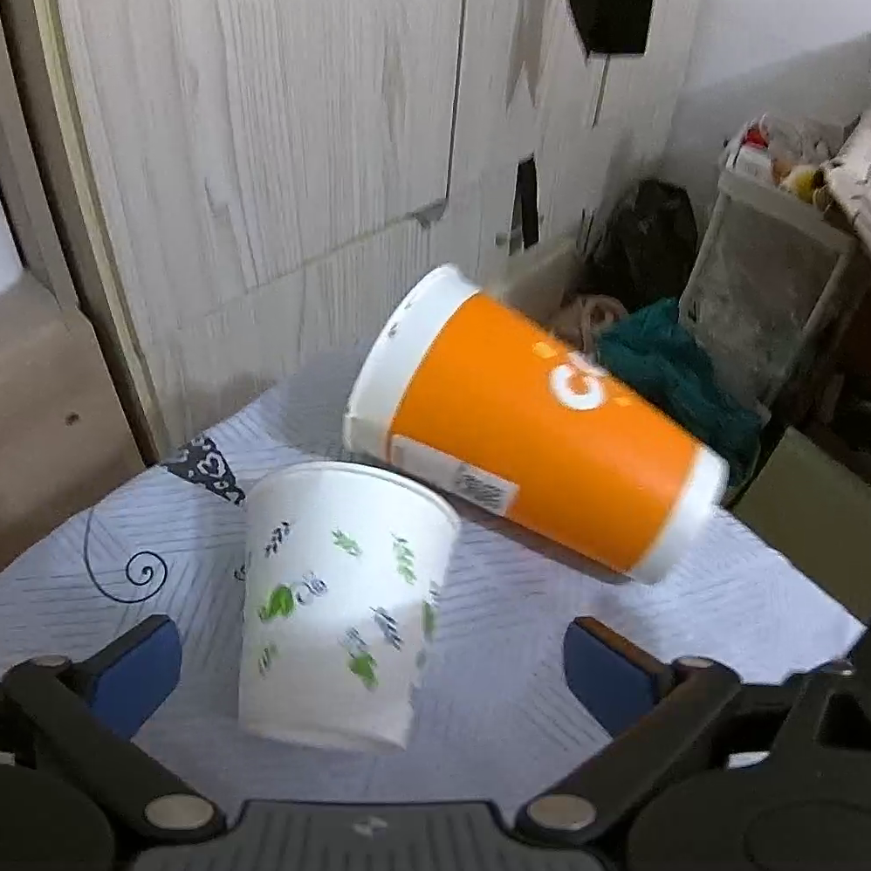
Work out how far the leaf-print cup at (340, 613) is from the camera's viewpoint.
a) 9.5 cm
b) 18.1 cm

b

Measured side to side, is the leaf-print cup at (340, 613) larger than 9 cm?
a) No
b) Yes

a

